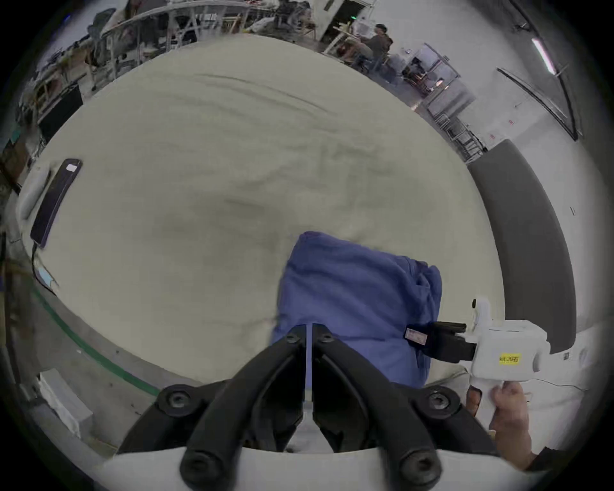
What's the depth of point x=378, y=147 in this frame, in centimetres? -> 40.2cm
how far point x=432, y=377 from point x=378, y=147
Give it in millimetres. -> 544mm
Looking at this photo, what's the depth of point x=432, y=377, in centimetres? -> 24.0cm
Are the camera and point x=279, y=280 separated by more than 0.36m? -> No
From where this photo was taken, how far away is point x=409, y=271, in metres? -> 0.272m
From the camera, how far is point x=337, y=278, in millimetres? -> 227mm
